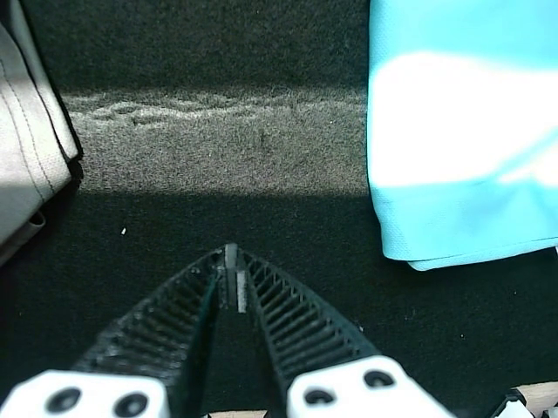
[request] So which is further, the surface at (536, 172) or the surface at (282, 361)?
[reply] The surface at (536, 172).
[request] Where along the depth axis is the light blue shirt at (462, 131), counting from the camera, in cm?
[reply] ~21.3 cm.
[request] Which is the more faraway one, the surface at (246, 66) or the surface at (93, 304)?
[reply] The surface at (93, 304).
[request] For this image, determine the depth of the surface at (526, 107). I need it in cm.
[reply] ~21.1 cm.
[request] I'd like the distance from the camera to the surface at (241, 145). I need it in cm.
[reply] ~21.5 cm.
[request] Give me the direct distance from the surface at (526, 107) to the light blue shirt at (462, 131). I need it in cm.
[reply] ~3.5 cm.
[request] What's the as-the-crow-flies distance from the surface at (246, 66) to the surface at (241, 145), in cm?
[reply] ~4.1 cm.
